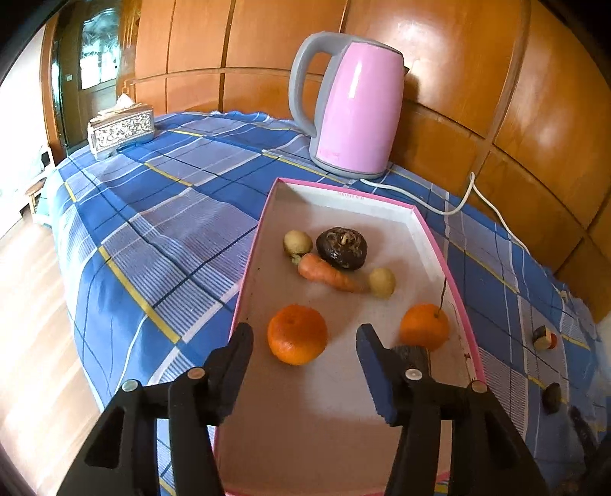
Checking the dark round root seen at column 342, row 248 against the shallow pink-rimmed box seen at column 325, row 419, the one with less depth is the shallow pink-rimmed box.
Relative to the camera, the pink kettle seen at column 354, row 107 sits at a depth of 279 millimetres.
Seen from the camera, point column 348, row 359 lies at a depth of 157 millimetres.
From where the picture was taken, the carrot seen at column 328, row 273 is about 191 millimetres away.
Between the shallow pink-rimmed box seen at column 325, row 419 and the dark round root seen at column 342, row 248, the distance is 139 millimetres.
The camera sees point column 160, row 343 at a depth of 142 millimetres.
Point column 464, row 281 lies at roughly 246 millimetres from the camera.
Point column 279, row 349 appears at a camera distance of 132 millimetres.
